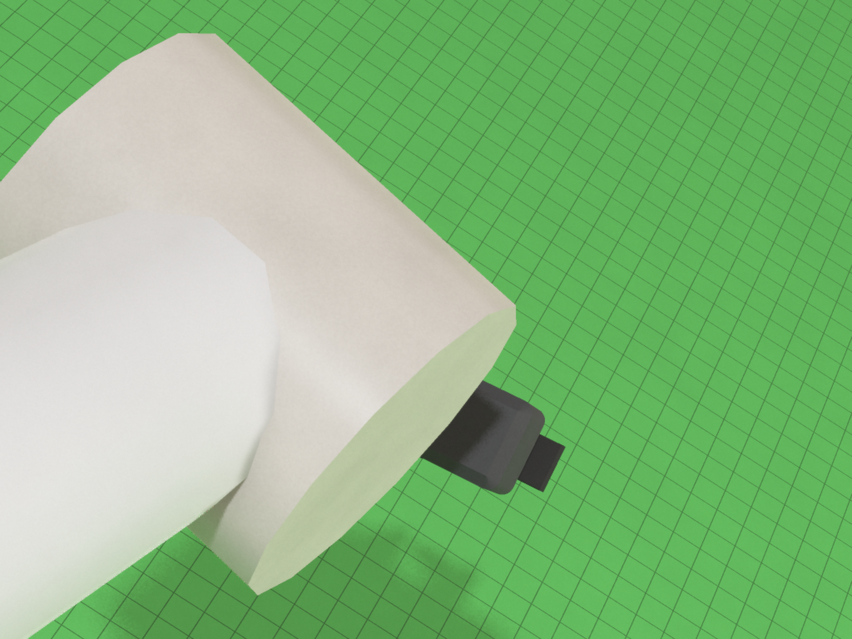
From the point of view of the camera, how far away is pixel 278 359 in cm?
55.2

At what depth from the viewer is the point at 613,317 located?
1.40 meters

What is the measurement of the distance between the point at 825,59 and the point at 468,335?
1.15 metres

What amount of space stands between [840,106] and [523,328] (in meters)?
0.39

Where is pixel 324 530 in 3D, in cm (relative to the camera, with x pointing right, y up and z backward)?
(-2.5, -5.3, -60.6)

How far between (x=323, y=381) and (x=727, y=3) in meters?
1.17

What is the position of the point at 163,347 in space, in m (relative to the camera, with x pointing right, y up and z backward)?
(-0.056, -0.006, -0.518)

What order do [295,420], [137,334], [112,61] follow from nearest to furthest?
[137,334]
[295,420]
[112,61]

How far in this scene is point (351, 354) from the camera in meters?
0.55

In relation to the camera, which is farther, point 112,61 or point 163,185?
point 112,61

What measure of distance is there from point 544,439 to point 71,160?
8.79 inches

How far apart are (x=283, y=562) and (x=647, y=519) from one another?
0.73 m

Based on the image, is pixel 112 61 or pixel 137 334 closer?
pixel 137 334

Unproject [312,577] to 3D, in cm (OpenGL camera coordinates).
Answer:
(-5.6, -12.6, -118.4)

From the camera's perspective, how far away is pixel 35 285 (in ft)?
1.68

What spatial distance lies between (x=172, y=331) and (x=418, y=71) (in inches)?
38.13

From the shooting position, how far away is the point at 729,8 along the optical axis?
1665mm

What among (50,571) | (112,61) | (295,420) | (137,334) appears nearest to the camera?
(50,571)

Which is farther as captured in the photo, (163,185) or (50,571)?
(163,185)

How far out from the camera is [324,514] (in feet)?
1.94

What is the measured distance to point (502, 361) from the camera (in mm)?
1341

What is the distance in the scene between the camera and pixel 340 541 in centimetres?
120.7

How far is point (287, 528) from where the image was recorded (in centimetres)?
56.5
